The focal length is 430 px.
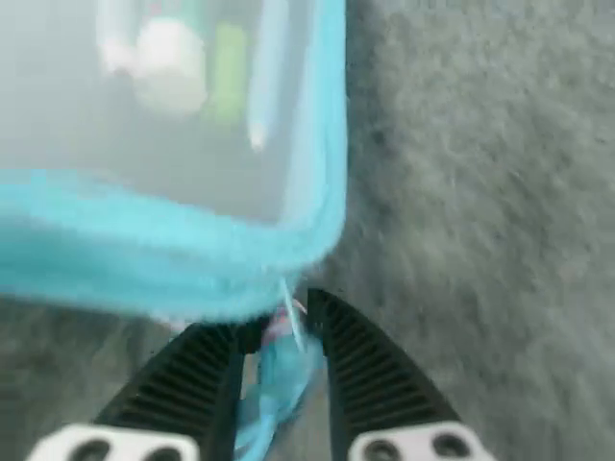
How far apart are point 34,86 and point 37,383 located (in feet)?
0.385

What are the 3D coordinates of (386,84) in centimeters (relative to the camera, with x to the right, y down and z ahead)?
(3.3, -6.8, 20.1)

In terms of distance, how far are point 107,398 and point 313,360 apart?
9.0 centimetres

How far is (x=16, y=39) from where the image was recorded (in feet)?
0.597

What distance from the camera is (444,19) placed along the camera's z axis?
212mm

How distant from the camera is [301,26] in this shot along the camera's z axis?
0.189 metres

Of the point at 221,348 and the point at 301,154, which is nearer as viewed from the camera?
the point at 221,348

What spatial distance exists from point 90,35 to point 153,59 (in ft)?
0.095

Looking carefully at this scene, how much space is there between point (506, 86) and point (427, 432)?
18.0 centimetres

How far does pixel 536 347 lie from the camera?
18.1cm

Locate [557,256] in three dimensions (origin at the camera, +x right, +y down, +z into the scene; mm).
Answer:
(105, 11, 190)

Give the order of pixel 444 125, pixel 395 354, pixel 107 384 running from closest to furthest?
pixel 395 354 < pixel 107 384 < pixel 444 125

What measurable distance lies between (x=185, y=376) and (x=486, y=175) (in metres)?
0.156

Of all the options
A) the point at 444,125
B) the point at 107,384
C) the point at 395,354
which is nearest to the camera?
the point at 395,354

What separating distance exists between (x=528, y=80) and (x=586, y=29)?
45 millimetres

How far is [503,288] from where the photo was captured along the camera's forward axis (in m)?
0.185

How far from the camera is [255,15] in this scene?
18.9cm

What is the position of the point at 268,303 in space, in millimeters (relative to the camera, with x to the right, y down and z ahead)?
(-14, 22, 130)

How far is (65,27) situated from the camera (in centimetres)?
18.5

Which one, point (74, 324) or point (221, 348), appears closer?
point (221, 348)

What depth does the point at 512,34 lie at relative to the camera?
0.213m

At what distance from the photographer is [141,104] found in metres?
0.178

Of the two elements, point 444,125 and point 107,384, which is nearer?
point 107,384
